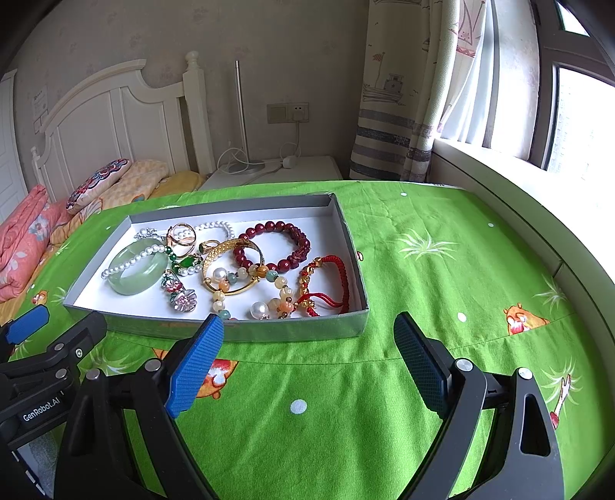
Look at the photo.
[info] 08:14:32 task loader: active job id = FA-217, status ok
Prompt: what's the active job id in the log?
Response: FA-217

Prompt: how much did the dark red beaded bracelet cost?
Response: can't tell from the photo

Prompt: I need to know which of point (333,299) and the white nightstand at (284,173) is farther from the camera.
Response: the white nightstand at (284,173)

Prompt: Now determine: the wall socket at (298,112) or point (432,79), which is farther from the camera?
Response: the wall socket at (298,112)

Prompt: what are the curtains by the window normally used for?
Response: they're used to block light and give privacy.

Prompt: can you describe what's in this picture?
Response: a shallow grey box of bracelets and other jewelry sits on a bright green bedspread in a bedroom, with a gripper's black and blue jaws in front.

